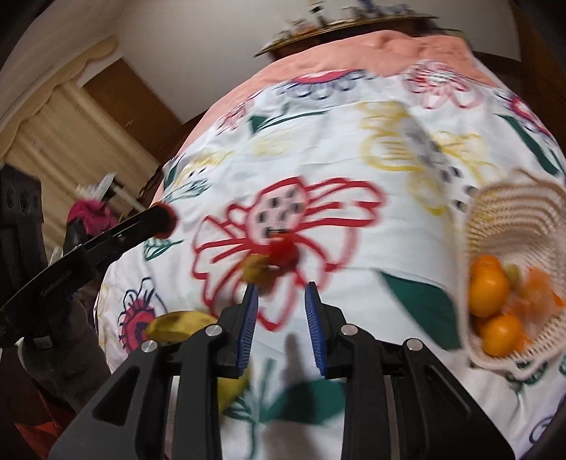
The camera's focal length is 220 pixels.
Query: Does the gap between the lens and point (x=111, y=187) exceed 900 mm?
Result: Yes
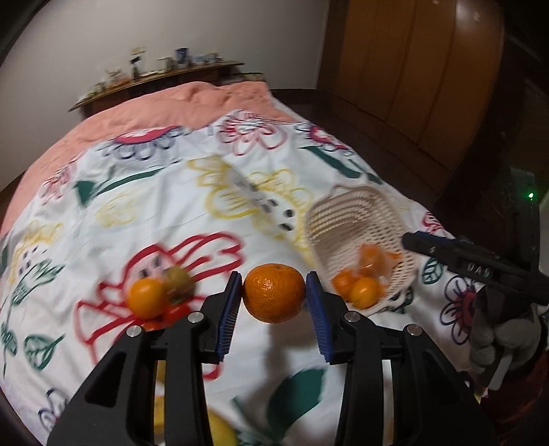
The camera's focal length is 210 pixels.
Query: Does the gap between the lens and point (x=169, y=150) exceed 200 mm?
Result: Yes
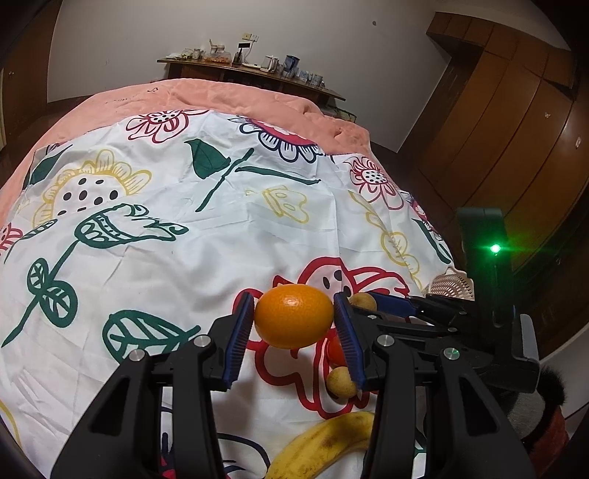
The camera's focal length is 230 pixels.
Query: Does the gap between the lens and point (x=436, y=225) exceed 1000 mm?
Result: Yes
